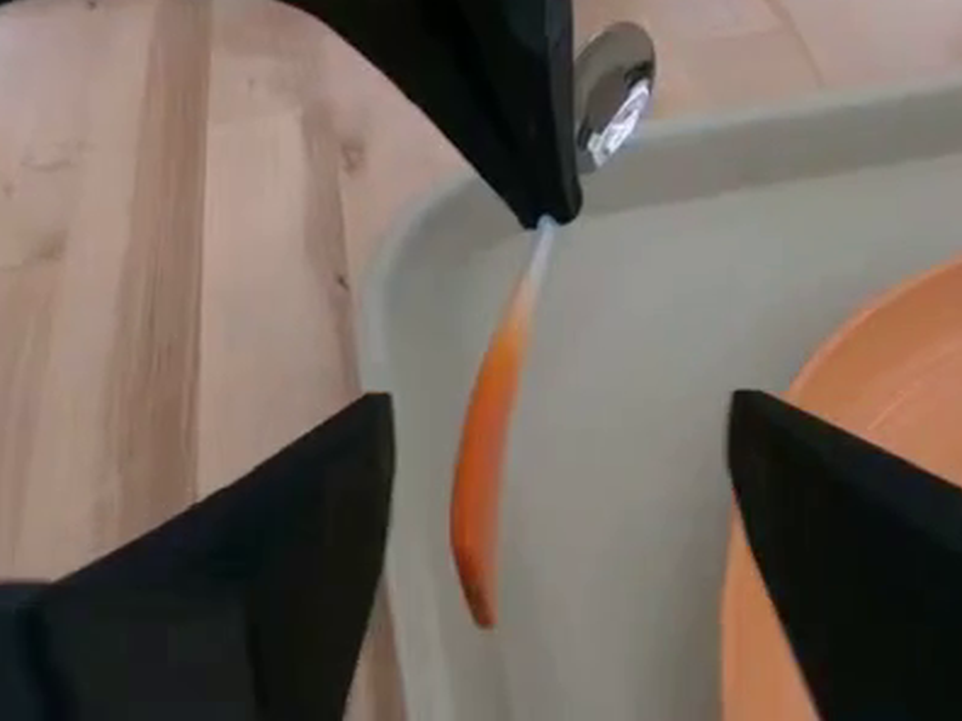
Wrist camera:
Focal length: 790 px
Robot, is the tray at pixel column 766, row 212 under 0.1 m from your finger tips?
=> No
